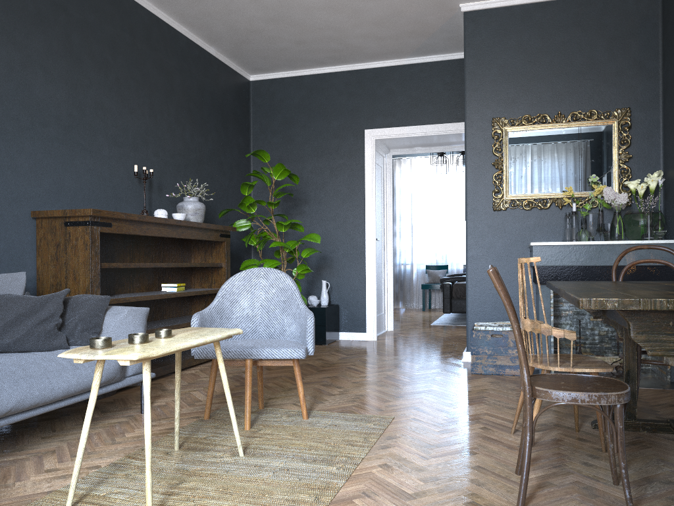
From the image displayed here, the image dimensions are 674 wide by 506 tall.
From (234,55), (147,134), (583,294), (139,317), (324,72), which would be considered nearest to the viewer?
(583,294)

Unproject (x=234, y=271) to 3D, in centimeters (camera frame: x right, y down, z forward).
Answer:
(-111, 10, 632)

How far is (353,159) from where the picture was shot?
6383 millimetres

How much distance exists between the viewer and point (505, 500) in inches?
79.9

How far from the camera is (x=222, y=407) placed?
3370 mm

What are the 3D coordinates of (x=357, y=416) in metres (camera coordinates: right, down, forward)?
(0.11, 0.83, 3.14)

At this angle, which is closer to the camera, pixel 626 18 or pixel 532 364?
pixel 532 364

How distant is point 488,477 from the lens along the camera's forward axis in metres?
2.24

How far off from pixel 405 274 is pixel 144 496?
8937mm

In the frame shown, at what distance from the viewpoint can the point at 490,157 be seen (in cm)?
487

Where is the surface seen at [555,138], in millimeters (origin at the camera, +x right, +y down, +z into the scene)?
(1759, -996, 4705)

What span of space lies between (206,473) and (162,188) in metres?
3.24

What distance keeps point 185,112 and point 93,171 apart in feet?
4.74

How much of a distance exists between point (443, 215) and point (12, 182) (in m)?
8.10

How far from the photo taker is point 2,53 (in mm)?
3451

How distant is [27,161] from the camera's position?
11.9 ft

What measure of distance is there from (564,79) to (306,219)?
3.01m

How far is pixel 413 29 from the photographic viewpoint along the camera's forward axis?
5.44 metres

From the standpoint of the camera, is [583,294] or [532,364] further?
[532,364]

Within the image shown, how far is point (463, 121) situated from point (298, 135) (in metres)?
1.82

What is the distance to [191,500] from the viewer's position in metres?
2.04

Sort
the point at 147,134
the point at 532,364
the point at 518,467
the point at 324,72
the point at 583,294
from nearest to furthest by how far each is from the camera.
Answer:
1. the point at 583,294
2. the point at 518,467
3. the point at 532,364
4. the point at 147,134
5. the point at 324,72
